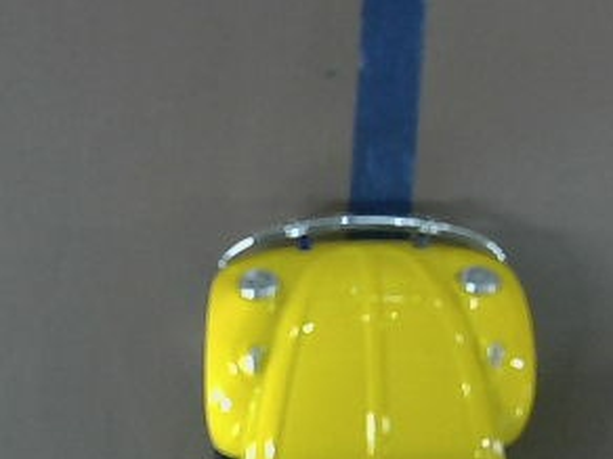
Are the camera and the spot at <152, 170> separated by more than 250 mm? nope
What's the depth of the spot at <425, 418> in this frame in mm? 126 mm
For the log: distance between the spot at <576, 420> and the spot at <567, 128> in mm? 49 mm
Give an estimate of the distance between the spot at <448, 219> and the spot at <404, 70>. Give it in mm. 25 mm
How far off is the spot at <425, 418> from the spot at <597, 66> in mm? 66 mm
